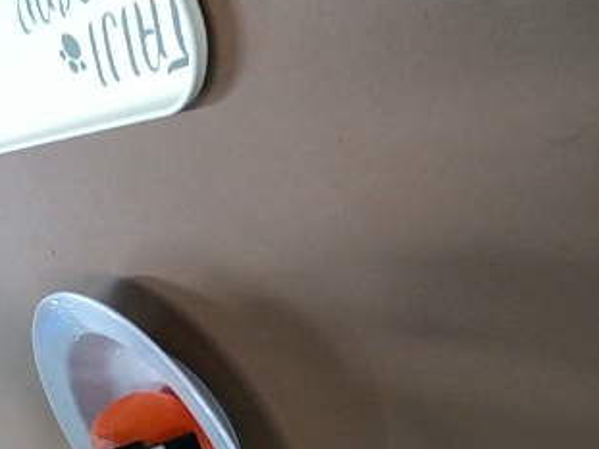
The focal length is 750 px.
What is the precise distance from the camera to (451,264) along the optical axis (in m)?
0.264

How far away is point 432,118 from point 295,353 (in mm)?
146

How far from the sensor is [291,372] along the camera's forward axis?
14.09 inches

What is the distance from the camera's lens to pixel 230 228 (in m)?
0.343

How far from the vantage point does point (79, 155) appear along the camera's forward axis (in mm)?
407

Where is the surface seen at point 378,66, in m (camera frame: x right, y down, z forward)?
(0.025, -0.051, 0.251)

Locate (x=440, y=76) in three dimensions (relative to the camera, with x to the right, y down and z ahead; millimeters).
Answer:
(43, -45, 237)

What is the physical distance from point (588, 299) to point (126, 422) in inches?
10.48

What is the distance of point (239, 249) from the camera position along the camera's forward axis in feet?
1.130

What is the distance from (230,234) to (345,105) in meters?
0.101

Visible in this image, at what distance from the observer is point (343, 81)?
26.3 centimetres

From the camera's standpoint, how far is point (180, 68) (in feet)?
1.034

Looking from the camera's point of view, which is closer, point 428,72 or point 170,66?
point 428,72

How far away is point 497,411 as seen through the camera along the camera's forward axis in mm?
277

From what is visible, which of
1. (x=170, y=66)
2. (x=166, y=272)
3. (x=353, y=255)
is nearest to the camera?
(x=353, y=255)

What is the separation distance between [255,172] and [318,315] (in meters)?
0.068

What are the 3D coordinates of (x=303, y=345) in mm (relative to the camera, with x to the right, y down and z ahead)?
(2, 56, 343)

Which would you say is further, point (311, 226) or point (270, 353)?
point (270, 353)

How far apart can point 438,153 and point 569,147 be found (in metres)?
0.044

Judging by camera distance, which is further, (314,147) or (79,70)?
(79,70)

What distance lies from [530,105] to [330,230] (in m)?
0.101

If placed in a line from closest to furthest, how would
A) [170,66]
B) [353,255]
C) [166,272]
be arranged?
[353,255], [170,66], [166,272]

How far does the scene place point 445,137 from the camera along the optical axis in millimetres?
245
